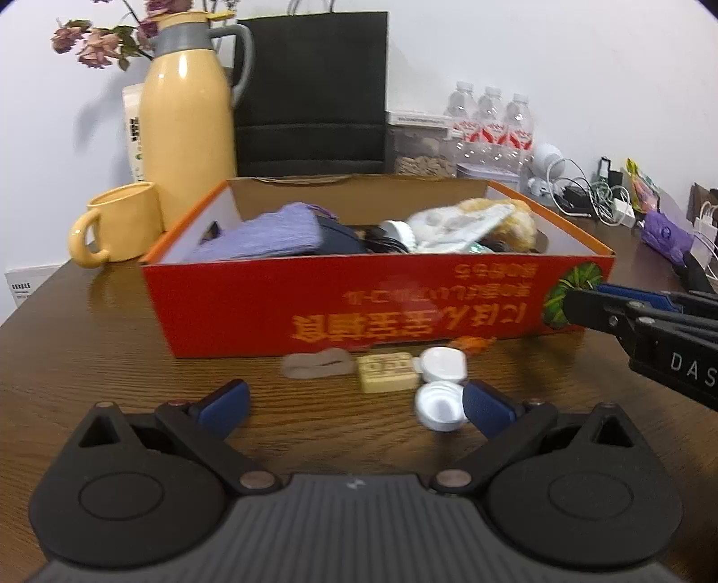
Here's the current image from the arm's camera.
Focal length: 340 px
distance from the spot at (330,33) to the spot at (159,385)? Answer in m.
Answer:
My estimate is 0.533 m.
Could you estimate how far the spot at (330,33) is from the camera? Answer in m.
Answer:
I'd say 0.406 m.
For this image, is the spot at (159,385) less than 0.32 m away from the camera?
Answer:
yes
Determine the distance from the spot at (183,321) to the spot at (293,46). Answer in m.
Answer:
Around 0.481 m, point to point.
